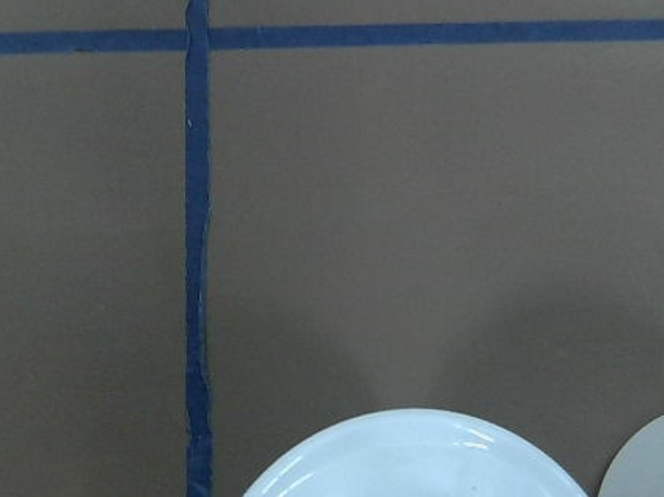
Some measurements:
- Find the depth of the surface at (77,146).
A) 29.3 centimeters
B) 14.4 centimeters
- A) 29.3 centimeters
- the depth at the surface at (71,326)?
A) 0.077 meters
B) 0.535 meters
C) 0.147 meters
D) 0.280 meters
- D) 0.280 meters
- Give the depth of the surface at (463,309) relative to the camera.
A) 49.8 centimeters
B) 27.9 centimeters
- B) 27.9 centimeters
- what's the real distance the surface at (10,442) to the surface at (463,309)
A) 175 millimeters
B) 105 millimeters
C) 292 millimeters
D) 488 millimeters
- A) 175 millimeters
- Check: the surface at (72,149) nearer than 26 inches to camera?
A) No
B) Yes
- B) Yes
